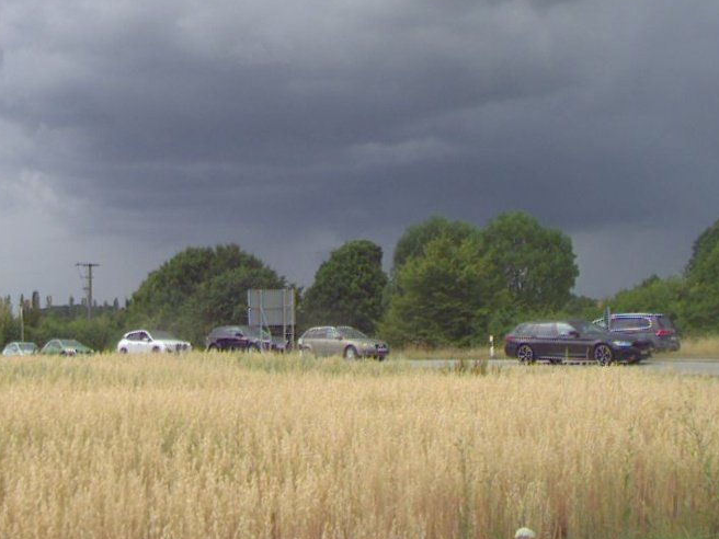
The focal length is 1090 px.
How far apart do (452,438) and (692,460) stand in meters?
2.20

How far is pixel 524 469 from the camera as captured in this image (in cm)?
683

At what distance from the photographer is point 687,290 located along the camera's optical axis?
61.0 meters

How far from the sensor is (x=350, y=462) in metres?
6.73

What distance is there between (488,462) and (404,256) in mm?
67230

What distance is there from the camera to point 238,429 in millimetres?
7366

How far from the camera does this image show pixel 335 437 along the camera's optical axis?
7080 millimetres

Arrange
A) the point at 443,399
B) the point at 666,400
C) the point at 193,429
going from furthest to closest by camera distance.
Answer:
the point at 666,400 → the point at 443,399 → the point at 193,429

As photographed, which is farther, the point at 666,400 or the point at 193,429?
the point at 666,400

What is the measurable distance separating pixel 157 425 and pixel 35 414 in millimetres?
741

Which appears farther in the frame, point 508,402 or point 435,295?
point 435,295

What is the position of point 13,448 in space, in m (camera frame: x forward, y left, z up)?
(5.66, 1.87, -0.94)

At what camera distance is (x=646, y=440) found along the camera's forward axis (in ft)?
26.7

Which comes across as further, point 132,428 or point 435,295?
point 435,295

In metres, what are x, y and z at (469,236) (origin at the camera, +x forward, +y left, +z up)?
(68.05, -6.37, 1.92)

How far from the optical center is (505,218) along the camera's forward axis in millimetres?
66339

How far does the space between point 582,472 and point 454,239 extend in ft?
216

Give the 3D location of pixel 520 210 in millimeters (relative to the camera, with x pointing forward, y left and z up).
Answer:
(66804, -9153, 3303)

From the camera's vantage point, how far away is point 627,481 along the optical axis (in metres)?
7.45

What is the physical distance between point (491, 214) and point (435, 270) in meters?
9.01

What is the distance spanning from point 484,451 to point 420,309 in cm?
5472

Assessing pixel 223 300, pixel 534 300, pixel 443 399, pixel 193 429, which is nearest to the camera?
pixel 193 429

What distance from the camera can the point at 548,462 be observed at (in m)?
7.32
